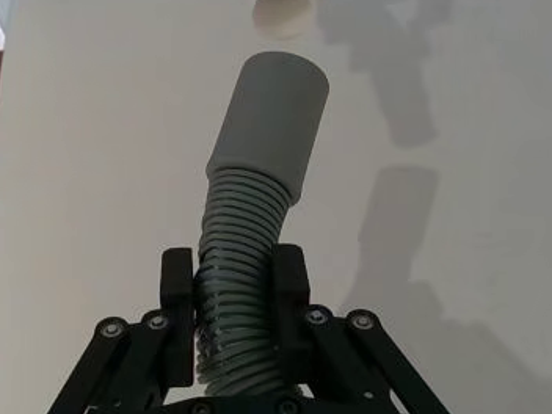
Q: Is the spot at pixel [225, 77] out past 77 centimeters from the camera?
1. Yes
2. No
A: 2
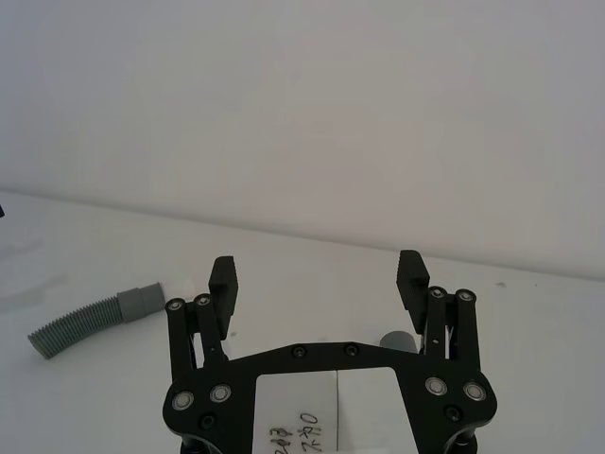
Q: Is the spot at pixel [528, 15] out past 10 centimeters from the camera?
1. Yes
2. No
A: 1
